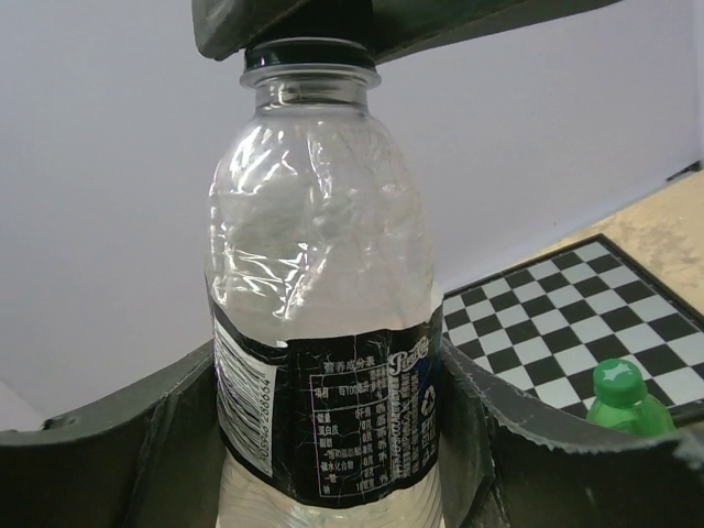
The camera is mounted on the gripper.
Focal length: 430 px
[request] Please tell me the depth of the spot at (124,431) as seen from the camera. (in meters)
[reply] 0.069 meters
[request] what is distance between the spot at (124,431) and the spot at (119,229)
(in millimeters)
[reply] 633 millimeters
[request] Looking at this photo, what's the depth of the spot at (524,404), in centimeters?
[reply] 8.4 centimeters
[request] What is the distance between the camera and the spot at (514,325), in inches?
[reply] 22.2 inches
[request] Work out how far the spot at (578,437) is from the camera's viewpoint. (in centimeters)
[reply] 6.2 centimeters
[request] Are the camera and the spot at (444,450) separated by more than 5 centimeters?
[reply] Yes
